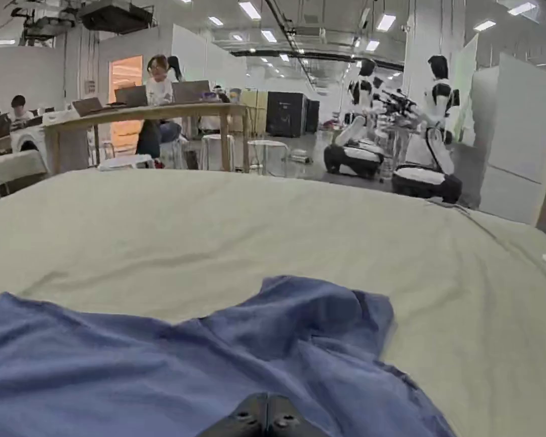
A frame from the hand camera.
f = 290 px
**how far apart the spot at (128, 328) and the spot at (77, 246)
[a] 0.5 meters [b] 0.3 meters [c] 0.1 meters**
b

**Farther one, the spot at (382, 47) or the spot at (417, 66)?
[a] the spot at (417, 66) [b] the spot at (382, 47)**
b

**Depth to the spot at (77, 246), please.
[a] 0.9 meters [b] 1.8 meters [c] 0.2 meters [d] 0.4 meters**
d

**Between the spot at (128, 328) and the spot at (505, 187), which is further from where the shot was taken?
[a] the spot at (128, 328) [b] the spot at (505, 187)**
b

**What's nearer the camera in this picture, the spot at (371, 122) or the spot at (123, 362)?
[a] the spot at (123, 362) [b] the spot at (371, 122)**
a

**Estimate the distance that separates the spot at (371, 122) and the spot at (505, 187).
[a] 1.2 meters [b] 1.8 meters [c] 0.7 meters**
b

